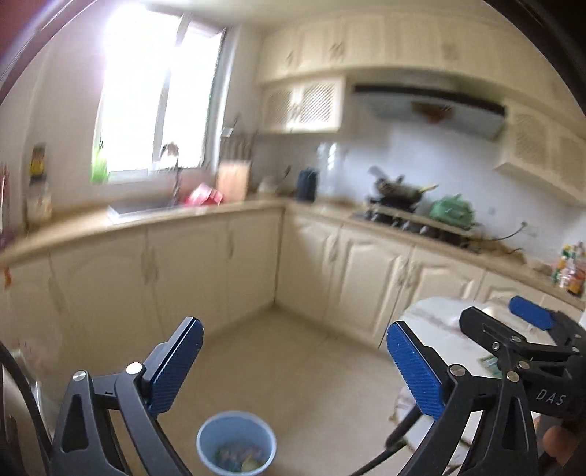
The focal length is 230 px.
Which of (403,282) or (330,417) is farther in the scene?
(403,282)

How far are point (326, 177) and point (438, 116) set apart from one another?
1056 millimetres

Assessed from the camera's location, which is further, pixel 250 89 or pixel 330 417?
pixel 250 89

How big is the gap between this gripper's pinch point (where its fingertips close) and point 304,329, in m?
1.366

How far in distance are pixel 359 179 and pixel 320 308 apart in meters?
1.017

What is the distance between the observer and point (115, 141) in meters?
0.931

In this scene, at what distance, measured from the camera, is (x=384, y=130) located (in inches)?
56.57

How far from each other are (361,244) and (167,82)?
5.516ft

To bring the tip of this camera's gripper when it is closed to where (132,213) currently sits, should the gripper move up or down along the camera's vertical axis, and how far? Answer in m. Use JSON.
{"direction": "up", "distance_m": 0.240}

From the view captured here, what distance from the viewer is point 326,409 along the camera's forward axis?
33.64 inches

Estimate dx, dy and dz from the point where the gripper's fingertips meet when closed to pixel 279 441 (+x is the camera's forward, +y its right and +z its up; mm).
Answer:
(549, -55, -698)

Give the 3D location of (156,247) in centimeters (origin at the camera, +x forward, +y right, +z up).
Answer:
(81.3, -56.2, 3.3)

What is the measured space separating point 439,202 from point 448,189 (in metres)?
0.447

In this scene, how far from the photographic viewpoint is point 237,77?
4.433 ft

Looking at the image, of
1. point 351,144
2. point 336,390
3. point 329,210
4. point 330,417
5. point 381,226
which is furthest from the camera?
point 351,144

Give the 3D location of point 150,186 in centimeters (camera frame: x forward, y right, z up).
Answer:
(114.9, -87.2, 42.4)

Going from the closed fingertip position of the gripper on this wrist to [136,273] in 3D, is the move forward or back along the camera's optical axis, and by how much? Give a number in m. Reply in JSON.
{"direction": "forward", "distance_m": 0.629}

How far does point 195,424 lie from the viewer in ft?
2.243

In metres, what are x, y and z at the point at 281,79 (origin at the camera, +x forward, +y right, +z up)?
(1.394, -0.095, 1.381)

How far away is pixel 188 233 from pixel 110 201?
2.021 ft

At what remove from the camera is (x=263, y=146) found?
5.987 ft

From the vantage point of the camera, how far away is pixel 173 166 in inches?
49.12

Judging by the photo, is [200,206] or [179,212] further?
[200,206]

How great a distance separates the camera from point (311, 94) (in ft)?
4.623

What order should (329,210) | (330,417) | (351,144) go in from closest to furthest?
(330,417) → (329,210) → (351,144)

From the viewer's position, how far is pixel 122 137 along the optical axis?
969mm

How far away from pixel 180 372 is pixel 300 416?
0.979 m
